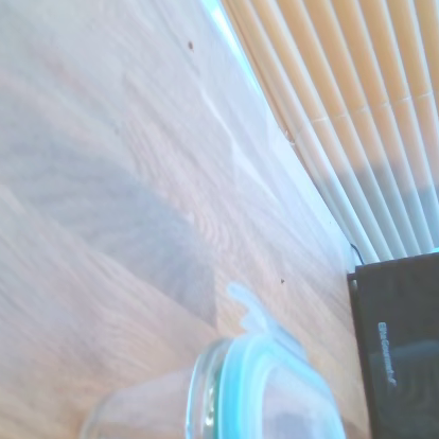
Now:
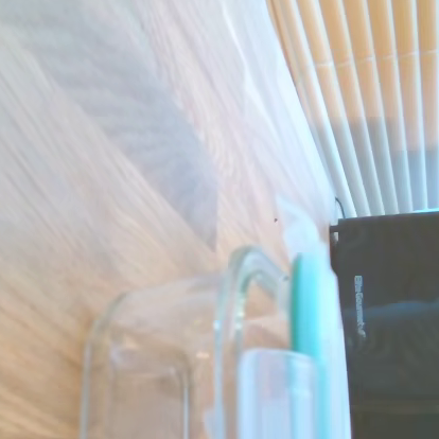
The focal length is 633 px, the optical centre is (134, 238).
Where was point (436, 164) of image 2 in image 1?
out of view
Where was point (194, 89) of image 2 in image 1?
[177, 175]
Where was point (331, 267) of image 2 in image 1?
[354, 316]
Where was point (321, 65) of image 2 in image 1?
[317, 120]
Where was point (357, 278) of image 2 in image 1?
[381, 325]
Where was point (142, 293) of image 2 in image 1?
[135, 386]
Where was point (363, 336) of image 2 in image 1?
[393, 384]
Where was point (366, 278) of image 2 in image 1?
[391, 323]
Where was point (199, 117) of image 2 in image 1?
[186, 199]
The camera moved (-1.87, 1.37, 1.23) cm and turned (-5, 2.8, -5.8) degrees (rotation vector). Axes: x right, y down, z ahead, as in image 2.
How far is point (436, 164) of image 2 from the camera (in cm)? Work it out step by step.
In image 1: out of view, so can't triangulate
Depth ~ 87.8 cm
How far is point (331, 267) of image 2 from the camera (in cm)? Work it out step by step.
In image 1: (354, 316)
Lens distortion: small
Corrected for the turn = (354, 316) rotated by (5, -2.8, 5.8) degrees = (312, 279)
Disparity in x = 312 - 331 = -19 px
Pixels from centre = 312 - 134 = 178 px
Depth = (focal length * move right - pixels from centre * move ahead) / disparity = (633 * (-1.87) - 178 * 1.23) / (-19) = (-1183.71 - 218.94) / (-19) = -1402.65 / (-19) = 73.8 cm
